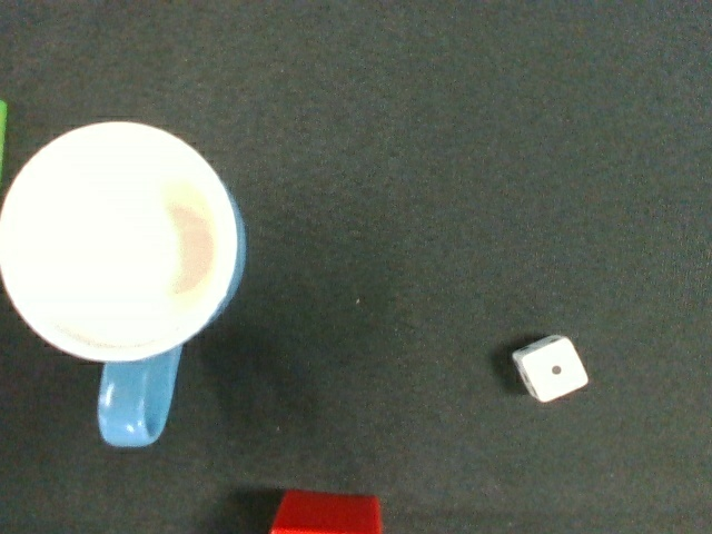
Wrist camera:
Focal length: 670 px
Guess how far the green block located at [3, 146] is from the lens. Approximately 23.2 cm.
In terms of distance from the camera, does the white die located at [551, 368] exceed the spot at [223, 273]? Yes.
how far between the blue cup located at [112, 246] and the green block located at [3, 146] Approximately 5.8 cm.
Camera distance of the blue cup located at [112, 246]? Approximately 21.4 cm.
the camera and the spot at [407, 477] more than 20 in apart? No.
